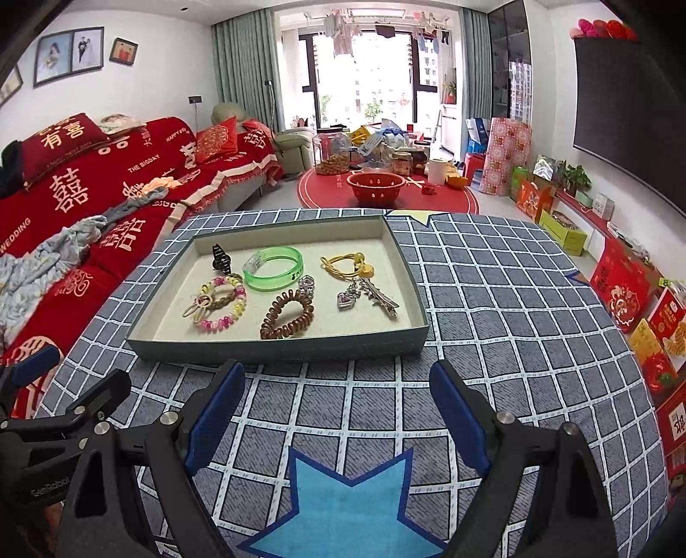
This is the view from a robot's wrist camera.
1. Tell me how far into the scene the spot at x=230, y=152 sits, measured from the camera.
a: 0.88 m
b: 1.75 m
b: 1.75 m
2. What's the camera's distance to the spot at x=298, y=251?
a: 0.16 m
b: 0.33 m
b: 0.33 m
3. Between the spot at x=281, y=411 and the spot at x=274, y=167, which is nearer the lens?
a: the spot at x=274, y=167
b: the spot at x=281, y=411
b: the spot at x=281, y=411
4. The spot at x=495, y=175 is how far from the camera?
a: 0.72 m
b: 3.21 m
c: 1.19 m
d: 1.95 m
d: 1.95 m
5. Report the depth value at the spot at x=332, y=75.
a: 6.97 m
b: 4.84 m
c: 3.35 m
c: 3.35 m
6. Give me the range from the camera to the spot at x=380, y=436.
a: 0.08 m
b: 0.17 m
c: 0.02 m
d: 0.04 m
b: 0.17 m
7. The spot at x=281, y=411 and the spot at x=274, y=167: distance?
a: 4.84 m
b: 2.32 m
b: 2.32 m
